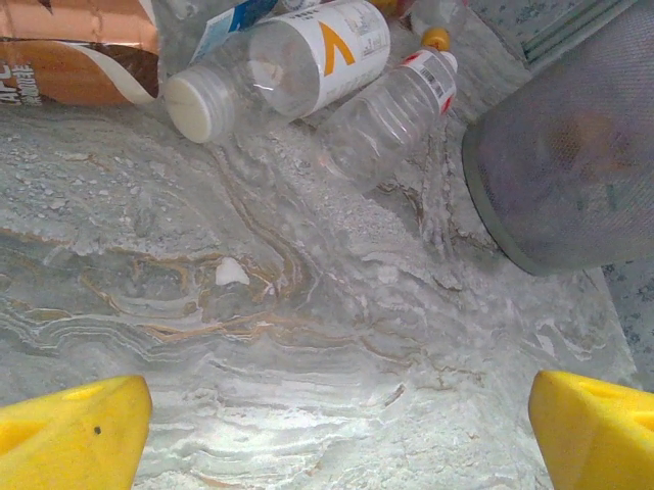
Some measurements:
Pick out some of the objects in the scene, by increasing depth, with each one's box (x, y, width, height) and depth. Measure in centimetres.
clear plastic bottle: [165, 0, 225, 143]; 25.3 cm
blue and white package: [191, 0, 86, 63]; 26.8 cm
clear plastic bottle: [317, 47, 141, 145]; 29.3 cm
mesh trash can: [463, 0, 191, 275]; 34.7 cm

